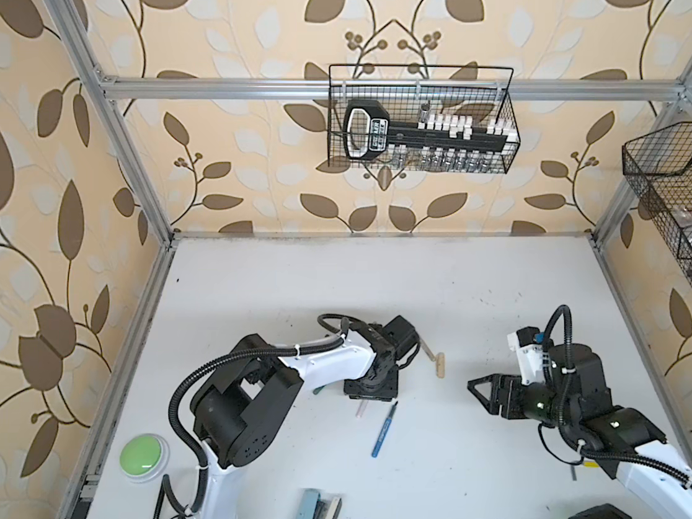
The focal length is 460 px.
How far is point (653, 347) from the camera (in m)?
1.06
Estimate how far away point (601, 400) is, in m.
0.62
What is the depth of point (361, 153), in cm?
88.3
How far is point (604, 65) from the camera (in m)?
0.91
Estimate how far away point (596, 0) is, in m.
0.82
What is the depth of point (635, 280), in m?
1.16
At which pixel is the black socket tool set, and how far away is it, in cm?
(433, 142), 85.8 cm
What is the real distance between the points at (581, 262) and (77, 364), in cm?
117.6
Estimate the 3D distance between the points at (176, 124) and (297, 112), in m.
0.28
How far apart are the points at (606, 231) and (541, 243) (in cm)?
16.7
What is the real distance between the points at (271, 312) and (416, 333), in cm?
41.5
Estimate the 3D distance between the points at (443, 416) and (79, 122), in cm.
92.2
